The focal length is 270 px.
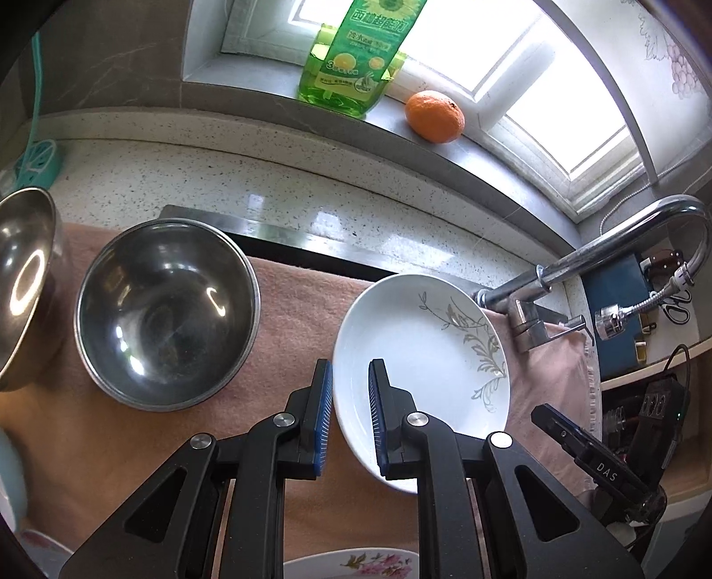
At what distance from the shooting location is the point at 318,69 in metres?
0.194

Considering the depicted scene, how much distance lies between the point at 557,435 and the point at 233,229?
345 mm

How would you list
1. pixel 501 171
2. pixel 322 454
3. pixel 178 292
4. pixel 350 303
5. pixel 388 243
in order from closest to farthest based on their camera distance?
pixel 322 454 < pixel 178 292 < pixel 350 303 < pixel 388 243 < pixel 501 171

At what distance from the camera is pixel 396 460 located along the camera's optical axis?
66mm

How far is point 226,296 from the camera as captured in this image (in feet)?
0.498

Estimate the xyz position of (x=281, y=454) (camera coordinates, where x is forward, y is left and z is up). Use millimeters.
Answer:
(66, 20, -45)

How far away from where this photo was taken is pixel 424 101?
24.9 cm

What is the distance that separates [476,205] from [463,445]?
0.359 m

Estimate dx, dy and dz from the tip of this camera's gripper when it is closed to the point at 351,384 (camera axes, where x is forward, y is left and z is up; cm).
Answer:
(4.8, 0.0, -2.4)

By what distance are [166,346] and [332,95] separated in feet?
0.879

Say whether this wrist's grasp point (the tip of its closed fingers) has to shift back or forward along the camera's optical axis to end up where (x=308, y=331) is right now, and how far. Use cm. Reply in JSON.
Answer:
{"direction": "forward", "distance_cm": 7.0}

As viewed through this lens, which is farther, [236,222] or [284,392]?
[236,222]

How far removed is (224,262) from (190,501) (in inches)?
5.15

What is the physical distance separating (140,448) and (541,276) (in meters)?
0.391

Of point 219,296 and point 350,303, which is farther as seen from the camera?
point 350,303

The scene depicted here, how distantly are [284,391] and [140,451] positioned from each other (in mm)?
115

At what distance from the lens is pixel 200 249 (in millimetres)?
146

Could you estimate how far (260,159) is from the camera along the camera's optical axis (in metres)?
0.288

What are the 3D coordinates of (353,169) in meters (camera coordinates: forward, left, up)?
(0.303, -0.004, 0.151)

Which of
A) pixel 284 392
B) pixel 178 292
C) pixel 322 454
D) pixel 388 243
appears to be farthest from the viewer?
pixel 388 243

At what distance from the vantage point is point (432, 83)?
11.42 inches

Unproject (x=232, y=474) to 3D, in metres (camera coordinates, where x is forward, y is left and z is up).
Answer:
(0.063, 0.035, -0.052)

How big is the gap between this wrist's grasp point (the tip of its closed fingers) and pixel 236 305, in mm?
73

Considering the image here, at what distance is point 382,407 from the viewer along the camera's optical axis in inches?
3.39

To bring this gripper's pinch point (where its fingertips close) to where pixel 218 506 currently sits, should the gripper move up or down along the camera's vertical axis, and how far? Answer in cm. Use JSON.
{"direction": "down", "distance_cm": 2.3}

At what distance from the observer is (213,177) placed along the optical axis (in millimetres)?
255

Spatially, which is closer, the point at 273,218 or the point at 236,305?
the point at 236,305
